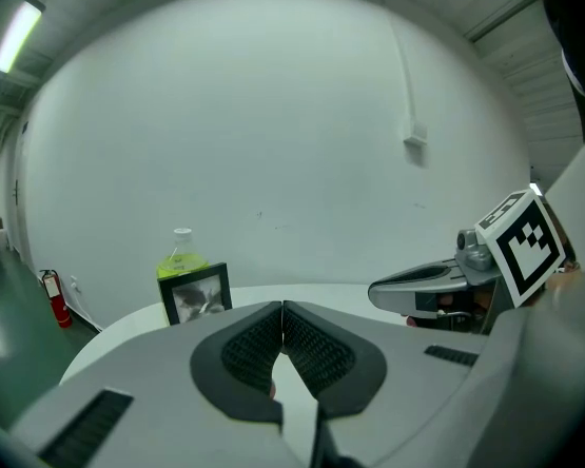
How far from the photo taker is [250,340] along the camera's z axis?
0.074 m

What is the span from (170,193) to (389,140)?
79.6 cm

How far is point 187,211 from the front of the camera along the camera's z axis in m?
0.472

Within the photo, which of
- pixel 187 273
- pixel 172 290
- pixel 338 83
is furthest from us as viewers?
pixel 338 83

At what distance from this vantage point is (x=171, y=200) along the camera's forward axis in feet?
1.505

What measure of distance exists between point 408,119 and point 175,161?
843mm

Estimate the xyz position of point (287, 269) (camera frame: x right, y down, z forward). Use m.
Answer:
(-0.017, 0.121, 0.540)

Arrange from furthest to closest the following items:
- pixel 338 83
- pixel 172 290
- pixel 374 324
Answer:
pixel 338 83, pixel 172 290, pixel 374 324

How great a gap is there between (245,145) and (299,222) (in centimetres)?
30.3

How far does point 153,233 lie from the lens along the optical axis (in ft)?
1.557

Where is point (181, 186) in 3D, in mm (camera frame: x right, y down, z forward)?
(-372, -159, 453)

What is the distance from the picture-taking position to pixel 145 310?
271mm

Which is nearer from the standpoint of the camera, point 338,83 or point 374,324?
point 374,324

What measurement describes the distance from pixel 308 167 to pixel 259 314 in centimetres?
47.1

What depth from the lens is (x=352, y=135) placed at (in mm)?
462

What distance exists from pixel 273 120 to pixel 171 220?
0.488 meters

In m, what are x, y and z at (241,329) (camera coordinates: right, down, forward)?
(-0.024, 0.048, 0.071)

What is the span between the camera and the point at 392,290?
0.453 feet

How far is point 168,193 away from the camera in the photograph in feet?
1.484

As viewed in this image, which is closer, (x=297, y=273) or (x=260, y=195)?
(x=260, y=195)

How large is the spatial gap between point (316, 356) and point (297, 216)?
0.449m

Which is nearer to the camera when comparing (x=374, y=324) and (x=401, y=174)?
(x=374, y=324)

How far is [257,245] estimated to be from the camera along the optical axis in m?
0.515
